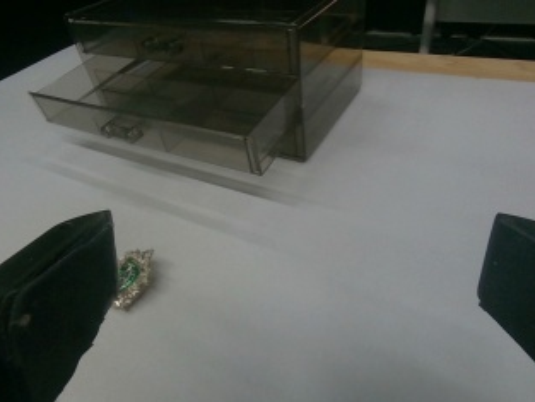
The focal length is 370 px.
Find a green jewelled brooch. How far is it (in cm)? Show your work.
Location: (135, 264)
Edges: (129, 307), (136, 249)
Size in pixels = sqrt((136 - 129)**2 + (307 - 249)**2) = 58 px
Real size ~ 3.4 cm
Depth = focal length * real size / size in pixels = 370 * 3.4 / 58 = 21.7 cm
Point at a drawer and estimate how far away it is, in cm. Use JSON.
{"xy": [207, 115], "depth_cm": 31.8}
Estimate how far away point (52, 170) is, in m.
0.34
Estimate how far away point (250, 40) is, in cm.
25.1
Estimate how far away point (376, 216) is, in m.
0.25
